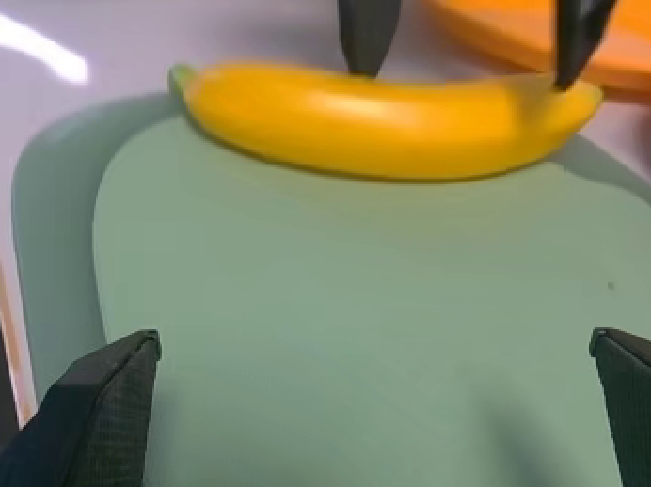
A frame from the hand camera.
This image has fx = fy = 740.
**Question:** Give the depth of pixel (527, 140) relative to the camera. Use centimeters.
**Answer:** 25.9

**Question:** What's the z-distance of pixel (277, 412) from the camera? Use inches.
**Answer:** 6.6

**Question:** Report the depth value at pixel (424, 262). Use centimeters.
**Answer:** 22.3

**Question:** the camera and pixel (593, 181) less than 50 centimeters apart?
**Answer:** yep

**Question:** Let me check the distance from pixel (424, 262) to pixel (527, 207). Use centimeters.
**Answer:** 5.3

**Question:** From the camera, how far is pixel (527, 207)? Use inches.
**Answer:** 10.0

